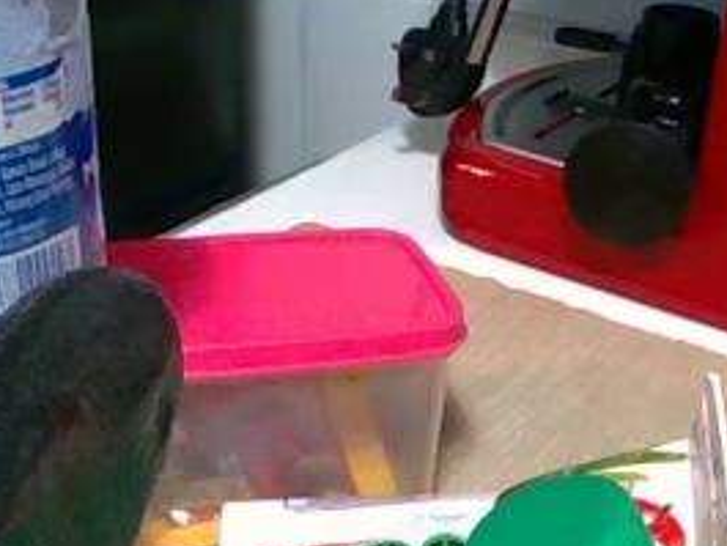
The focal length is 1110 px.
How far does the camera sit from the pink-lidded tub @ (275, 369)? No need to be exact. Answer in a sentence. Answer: Looking through the camera, the pink-lidded tub @ (275, 369) is about 0.26m away.
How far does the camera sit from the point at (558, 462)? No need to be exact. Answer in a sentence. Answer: Looking through the camera, the point at (558, 462) is about 0.33m away.
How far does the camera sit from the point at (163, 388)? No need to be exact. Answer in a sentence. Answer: Looking through the camera, the point at (163, 388) is about 0.10m away.
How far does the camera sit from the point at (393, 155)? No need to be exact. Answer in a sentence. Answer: Looking through the camera, the point at (393, 155) is about 0.56m away.
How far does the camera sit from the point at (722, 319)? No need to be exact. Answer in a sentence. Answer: Looking through the camera, the point at (722, 319) is about 0.41m away.
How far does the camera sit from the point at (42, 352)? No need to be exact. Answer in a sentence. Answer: Looking through the camera, the point at (42, 352) is about 0.08m away.
